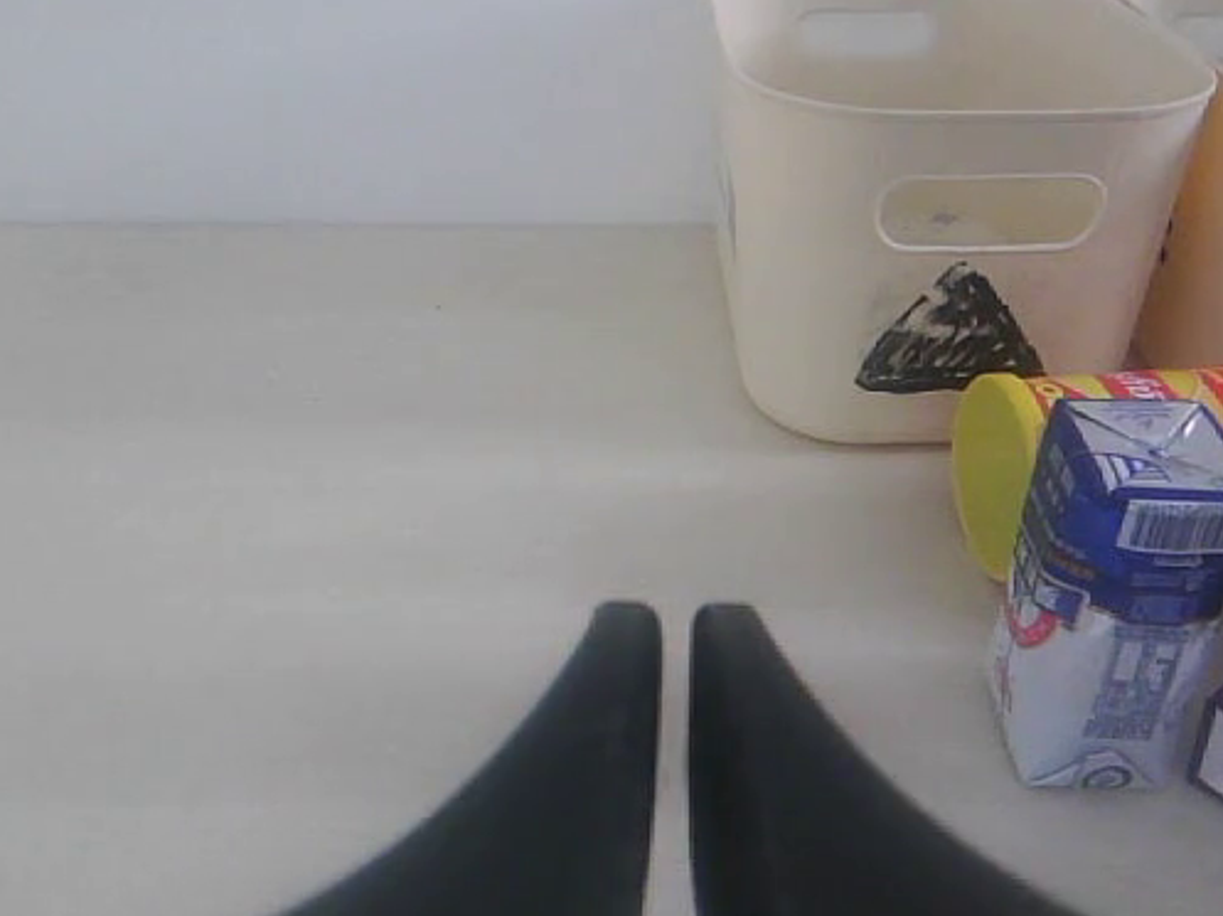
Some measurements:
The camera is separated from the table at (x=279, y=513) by 46.3 centimeters.
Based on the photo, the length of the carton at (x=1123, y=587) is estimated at 11.5 centimeters.
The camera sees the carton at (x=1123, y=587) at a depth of 30.8 centimeters.
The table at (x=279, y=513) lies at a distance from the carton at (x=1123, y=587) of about 30.8 centimeters.
